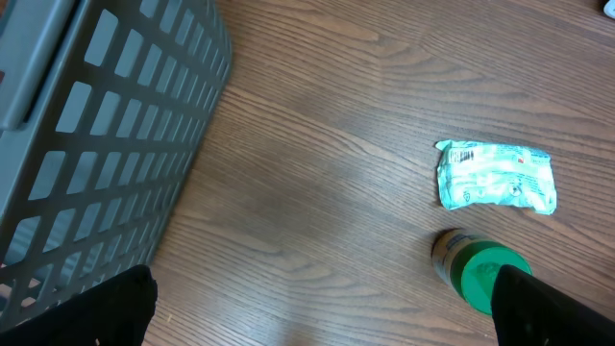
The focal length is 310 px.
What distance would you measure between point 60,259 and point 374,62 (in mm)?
347

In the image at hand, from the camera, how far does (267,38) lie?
0.380 metres

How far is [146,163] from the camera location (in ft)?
0.808

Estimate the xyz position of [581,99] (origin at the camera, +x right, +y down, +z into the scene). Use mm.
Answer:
(316, -86, 356)

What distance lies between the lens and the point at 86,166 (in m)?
0.176

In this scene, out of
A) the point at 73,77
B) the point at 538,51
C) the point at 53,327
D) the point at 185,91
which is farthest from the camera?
the point at 538,51

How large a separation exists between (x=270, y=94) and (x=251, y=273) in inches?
8.80

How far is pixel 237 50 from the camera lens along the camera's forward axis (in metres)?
0.383

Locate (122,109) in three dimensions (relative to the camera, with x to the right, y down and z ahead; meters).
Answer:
(-0.112, -0.039, 0.186)

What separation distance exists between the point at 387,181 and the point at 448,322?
0.187m

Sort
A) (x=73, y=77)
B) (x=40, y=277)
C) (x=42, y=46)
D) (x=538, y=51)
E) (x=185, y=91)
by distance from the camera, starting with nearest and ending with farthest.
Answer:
(x=42, y=46), (x=73, y=77), (x=40, y=277), (x=185, y=91), (x=538, y=51)

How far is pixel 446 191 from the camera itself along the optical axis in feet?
1.159

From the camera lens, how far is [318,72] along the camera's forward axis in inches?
14.84

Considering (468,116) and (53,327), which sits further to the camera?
(468,116)

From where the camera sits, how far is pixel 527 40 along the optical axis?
1.177 feet

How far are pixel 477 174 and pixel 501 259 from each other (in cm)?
9.7

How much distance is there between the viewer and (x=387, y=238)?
37.7 centimetres

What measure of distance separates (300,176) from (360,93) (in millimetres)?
123

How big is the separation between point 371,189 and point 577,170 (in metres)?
0.239

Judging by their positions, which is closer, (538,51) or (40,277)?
(40,277)

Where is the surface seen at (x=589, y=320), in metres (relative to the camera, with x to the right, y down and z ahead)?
(0.058, 0.030, 0.064)

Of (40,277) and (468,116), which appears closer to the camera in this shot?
(40,277)

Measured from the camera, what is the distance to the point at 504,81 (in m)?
0.362
